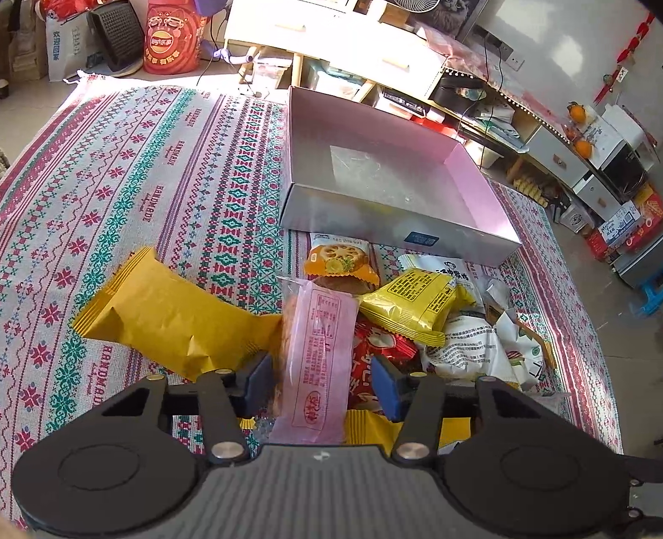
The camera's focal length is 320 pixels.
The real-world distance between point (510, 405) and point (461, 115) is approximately 128.0 cm.
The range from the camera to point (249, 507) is 4.1 cm.
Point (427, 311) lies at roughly 17.8 cm from the camera.
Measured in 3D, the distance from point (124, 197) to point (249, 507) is 24.5 cm.
